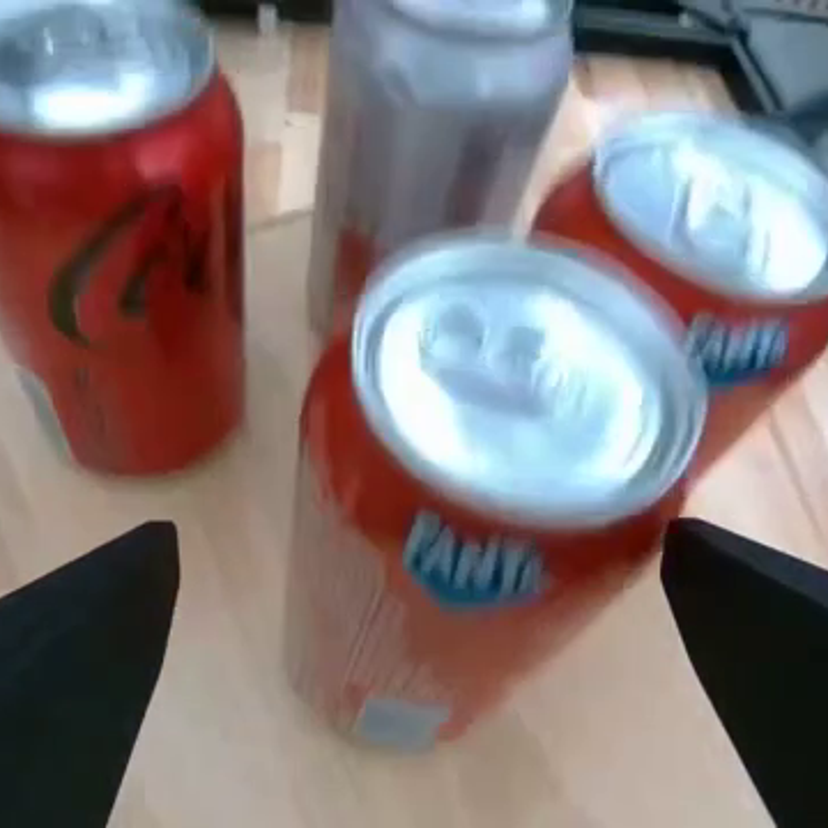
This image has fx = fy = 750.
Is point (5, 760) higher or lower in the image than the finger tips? Point (5, 760) is lower in the image.
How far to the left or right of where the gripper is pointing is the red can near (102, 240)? Just about 6.3 cm to the left.
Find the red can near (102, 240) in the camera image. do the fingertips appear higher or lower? In the camera image, the fingertips appear lower than the red can near (102, 240).
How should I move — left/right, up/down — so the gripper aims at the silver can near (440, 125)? Needs 0.8 cm to the right and 5.9 cm up to point at the silver can near (440, 125).
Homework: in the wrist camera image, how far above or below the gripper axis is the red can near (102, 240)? Go 3.7 cm up.
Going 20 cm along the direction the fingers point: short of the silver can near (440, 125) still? no
